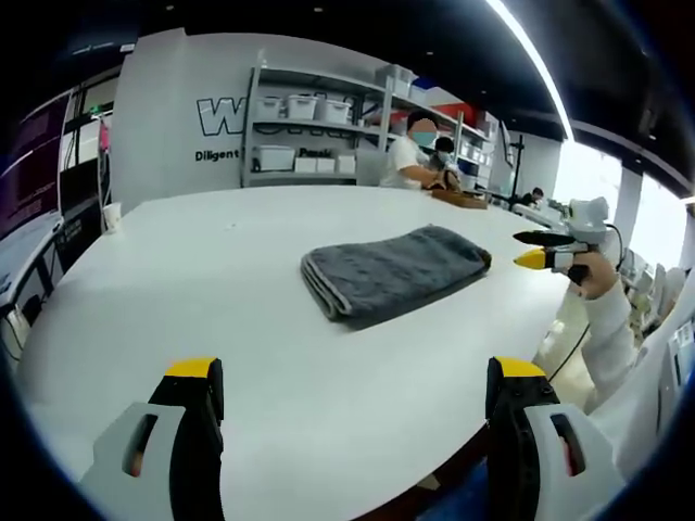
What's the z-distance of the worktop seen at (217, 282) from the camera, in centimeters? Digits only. 30
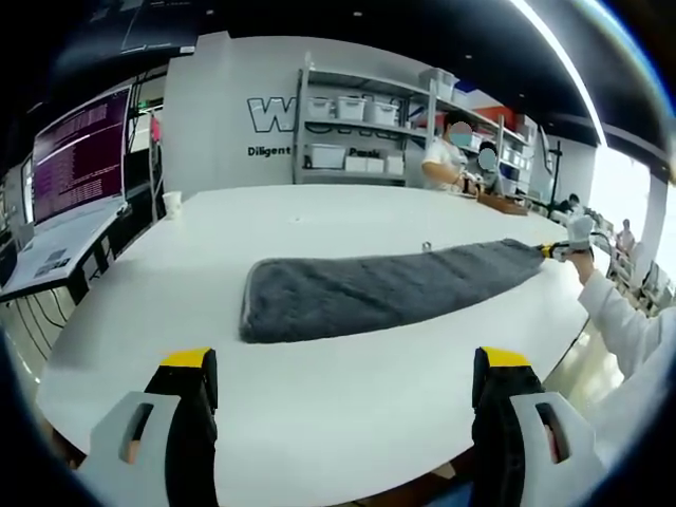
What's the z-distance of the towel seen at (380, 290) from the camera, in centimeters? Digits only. 31
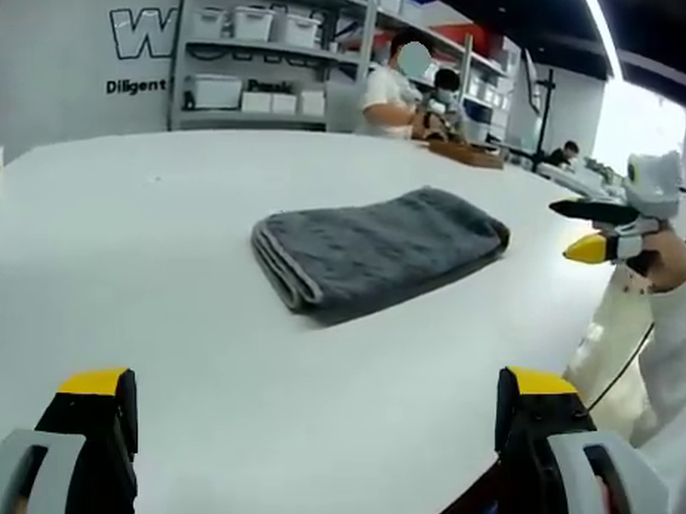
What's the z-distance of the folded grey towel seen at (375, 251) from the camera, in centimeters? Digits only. 34
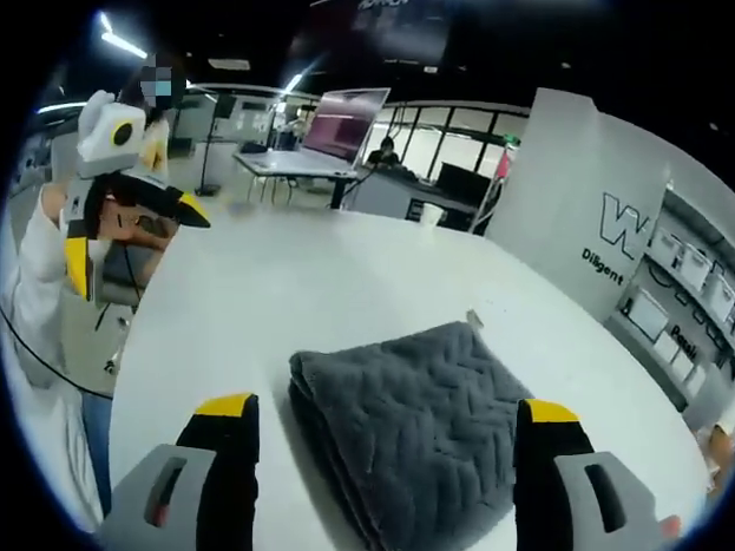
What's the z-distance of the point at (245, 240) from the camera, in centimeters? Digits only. 42
